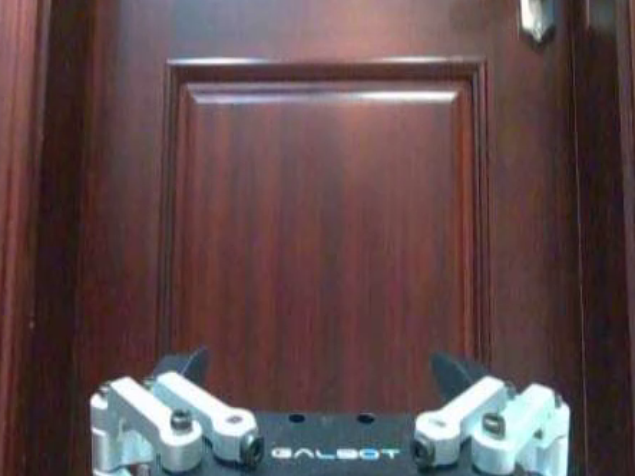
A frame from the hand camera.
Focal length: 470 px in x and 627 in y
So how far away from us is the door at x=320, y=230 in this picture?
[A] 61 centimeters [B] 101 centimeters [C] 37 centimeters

A

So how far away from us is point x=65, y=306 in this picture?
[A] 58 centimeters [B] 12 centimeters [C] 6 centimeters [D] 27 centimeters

A

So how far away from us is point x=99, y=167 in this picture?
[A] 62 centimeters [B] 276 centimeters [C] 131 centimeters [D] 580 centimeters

A

